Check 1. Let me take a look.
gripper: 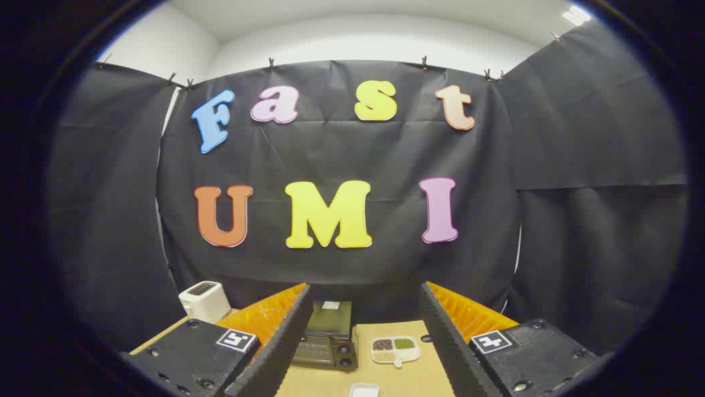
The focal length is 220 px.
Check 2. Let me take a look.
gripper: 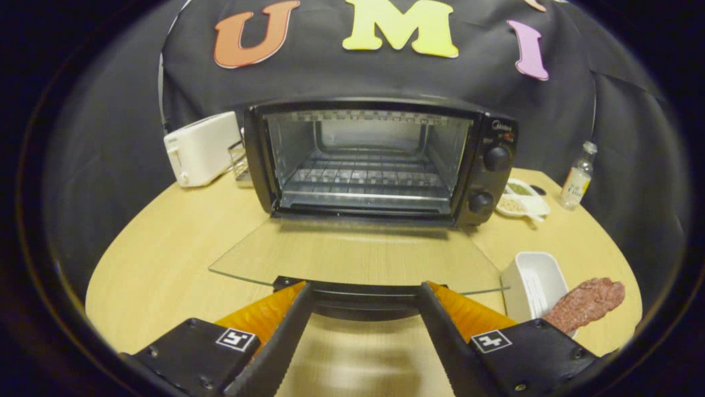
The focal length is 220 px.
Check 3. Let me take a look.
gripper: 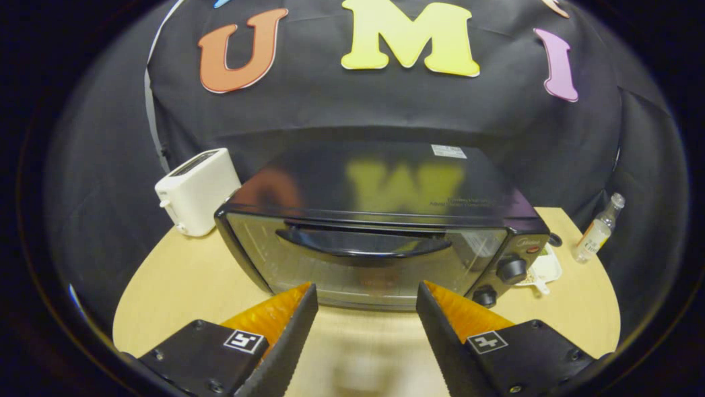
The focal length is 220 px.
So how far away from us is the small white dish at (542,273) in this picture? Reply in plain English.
It's about 255 mm away.

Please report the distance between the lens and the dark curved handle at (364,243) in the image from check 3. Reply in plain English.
The dark curved handle at (364,243) in the image from check 3 sits about 156 mm away.

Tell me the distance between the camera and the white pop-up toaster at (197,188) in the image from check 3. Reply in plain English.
It's 394 mm away.

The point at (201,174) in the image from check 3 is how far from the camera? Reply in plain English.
I'd say 405 mm.

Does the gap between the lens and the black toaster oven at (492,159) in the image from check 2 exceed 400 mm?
no

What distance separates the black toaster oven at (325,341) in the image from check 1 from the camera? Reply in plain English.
Looks like 422 mm.

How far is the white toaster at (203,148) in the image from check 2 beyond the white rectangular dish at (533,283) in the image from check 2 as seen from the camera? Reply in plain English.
The gap is 228 mm.

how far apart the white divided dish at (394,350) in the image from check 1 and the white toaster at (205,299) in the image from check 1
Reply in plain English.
Close to 722 mm.

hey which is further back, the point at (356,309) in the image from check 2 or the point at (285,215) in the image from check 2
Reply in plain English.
The point at (285,215) in the image from check 2 is farther.

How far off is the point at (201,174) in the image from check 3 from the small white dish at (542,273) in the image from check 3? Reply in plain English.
Straight line: 745 mm.

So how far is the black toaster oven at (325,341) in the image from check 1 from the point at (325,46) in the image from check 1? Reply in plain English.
Best guess: 1459 mm.

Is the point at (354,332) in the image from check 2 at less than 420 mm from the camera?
yes

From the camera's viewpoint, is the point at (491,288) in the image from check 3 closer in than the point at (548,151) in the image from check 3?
yes

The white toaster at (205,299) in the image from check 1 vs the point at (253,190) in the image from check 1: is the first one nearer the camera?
yes

